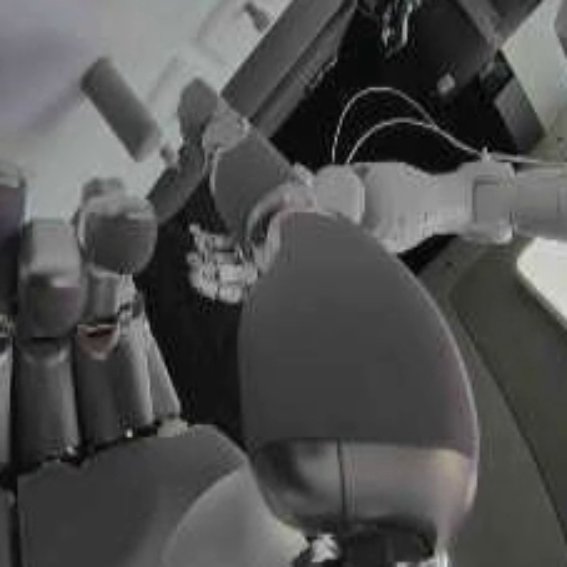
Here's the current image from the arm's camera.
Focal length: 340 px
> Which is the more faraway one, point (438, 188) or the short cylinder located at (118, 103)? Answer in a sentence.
From the camera's viewpoint, the farther of point (438, 188) and the short cylinder located at (118, 103) is point (438, 188).
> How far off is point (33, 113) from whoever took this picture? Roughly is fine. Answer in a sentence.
The distance between the lens and point (33, 113) is 97 mm.
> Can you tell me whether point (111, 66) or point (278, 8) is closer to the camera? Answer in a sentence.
Of point (278, 8) and point (111, 66), the one nearer the lens is point (111, 66).
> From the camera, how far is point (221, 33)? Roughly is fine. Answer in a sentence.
The camera depth at point (221, 33) is 218 mm.
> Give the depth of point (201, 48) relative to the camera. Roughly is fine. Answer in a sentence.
The range from the camera to point (201, 48) is 217 mm.
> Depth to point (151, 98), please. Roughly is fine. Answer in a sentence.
Measured from the camera, point (151, 98) is 204 mm away.
